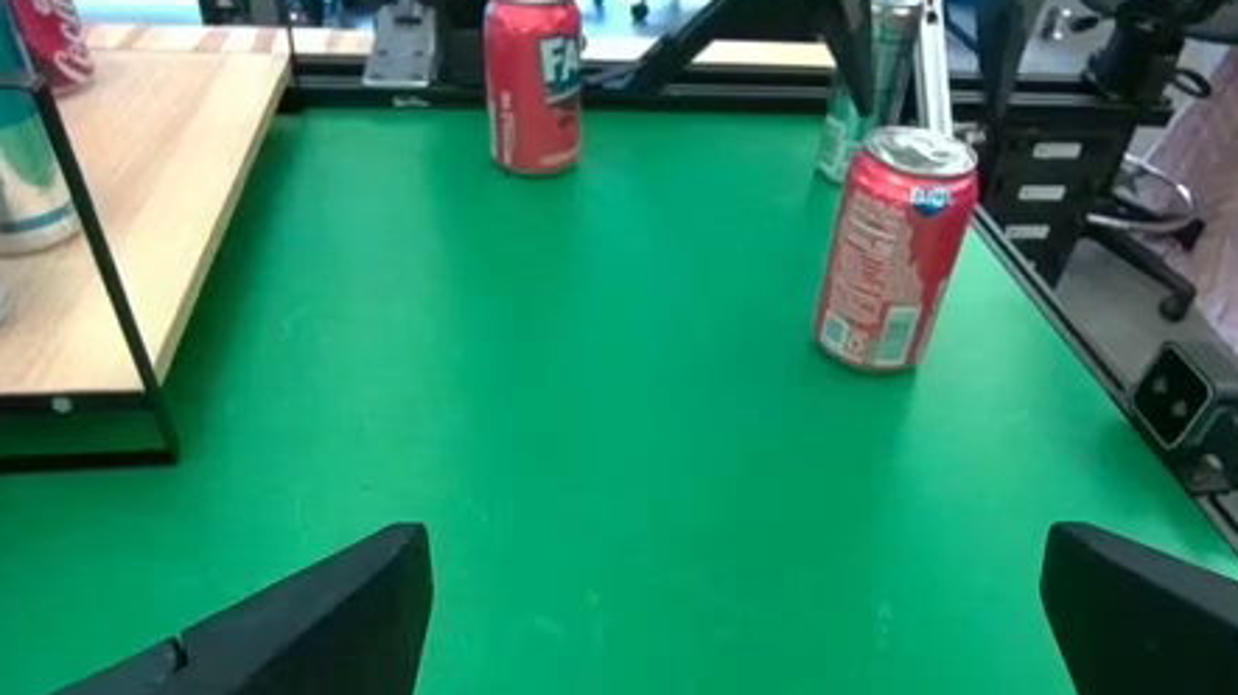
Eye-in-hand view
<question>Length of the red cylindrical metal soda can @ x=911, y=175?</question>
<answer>It's 13.0 cm long.</answer>
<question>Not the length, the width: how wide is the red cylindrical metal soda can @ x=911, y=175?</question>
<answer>6.4 cm wide.</answer>
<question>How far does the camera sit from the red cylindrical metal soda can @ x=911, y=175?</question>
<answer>I'd say 43.9 cm.</answer>
